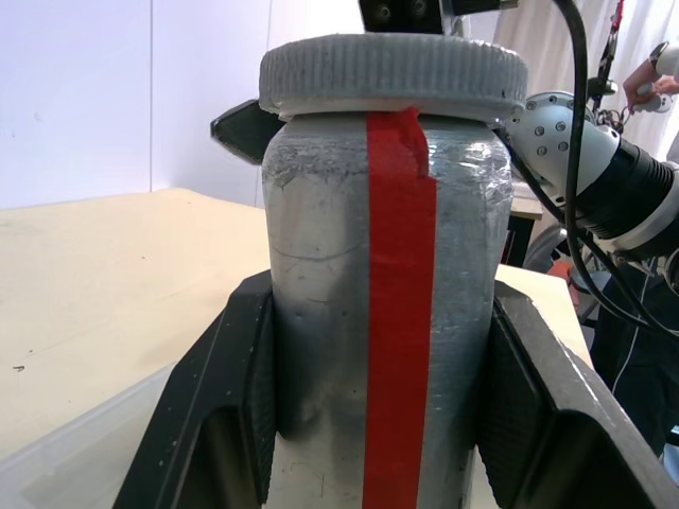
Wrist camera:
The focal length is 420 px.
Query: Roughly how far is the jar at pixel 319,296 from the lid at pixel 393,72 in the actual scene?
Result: 3.6 centimeters
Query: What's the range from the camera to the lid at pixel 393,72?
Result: 6.1 centimeters
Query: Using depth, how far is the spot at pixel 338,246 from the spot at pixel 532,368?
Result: 3.4 centimeters
